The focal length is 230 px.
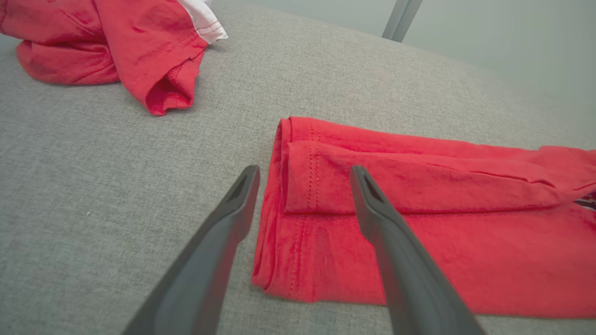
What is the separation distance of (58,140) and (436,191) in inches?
9.78

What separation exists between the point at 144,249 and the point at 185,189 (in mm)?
38

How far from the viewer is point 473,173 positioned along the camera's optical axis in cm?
15.2

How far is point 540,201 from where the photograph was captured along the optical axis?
157 mm

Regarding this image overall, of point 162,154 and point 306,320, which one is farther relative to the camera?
point 162,154

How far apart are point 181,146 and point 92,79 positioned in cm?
9.7

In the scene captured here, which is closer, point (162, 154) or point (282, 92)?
point (162, 154)

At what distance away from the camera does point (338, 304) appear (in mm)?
121

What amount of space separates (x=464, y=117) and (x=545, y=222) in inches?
4.77

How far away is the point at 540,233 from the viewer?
156 mm

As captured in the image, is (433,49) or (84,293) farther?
(433,49)

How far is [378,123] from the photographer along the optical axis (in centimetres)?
20.5

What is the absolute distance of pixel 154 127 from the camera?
6.26 inches

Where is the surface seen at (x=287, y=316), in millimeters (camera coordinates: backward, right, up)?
(-114, -5, -80)

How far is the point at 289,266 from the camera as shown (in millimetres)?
116

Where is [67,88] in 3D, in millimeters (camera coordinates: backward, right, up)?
(-167, -178, 56)

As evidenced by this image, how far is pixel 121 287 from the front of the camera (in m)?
0.108
